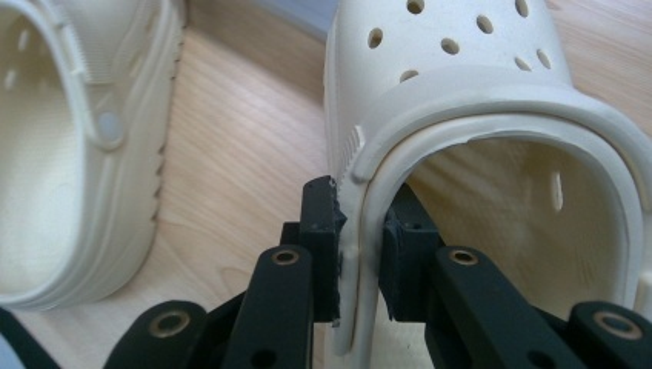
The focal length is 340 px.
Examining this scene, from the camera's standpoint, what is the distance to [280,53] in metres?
0.248

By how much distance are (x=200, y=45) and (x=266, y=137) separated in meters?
0.098

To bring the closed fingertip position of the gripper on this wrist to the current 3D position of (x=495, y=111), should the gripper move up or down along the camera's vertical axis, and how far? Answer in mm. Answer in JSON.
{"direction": "up", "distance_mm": 24}

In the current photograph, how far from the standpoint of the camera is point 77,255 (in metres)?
0.169

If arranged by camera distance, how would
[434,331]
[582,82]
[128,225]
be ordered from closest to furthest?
1. [434,331]
2. [128,225]
3. [582,82]

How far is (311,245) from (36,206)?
212 mm

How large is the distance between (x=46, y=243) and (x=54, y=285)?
41 millimetres

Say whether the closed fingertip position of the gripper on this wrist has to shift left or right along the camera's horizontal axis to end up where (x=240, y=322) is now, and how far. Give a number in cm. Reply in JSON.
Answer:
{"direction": "left", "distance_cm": 2.2}

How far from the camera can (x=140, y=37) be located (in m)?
0.215

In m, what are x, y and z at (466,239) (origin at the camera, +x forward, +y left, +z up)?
(0.178, -0.075, -0.029)

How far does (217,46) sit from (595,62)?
0.267 metres

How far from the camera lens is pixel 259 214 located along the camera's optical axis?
0.709 feet

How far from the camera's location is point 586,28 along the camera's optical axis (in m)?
0.229

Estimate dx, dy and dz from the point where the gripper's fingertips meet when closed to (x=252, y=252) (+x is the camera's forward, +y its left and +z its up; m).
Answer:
(0.097, 0.054, -0.037)

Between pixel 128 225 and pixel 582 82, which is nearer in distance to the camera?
pixel 128 225

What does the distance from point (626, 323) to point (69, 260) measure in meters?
0.211

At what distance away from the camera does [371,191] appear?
0.281 ft

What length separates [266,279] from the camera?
0.211 feet

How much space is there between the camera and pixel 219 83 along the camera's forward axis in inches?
9.70

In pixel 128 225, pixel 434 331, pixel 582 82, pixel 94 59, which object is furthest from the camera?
pixel 582 82

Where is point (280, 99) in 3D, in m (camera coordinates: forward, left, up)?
(0.238, 0.032, 0.060)

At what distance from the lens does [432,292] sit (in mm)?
74

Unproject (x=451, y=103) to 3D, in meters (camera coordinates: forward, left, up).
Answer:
(0.078, -0.030, 0.019)

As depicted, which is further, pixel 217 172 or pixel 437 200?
pixel 217 172

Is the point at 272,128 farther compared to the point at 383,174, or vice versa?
the point at 272,128

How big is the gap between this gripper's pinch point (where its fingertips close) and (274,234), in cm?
11.0

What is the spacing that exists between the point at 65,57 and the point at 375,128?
0.543 ft
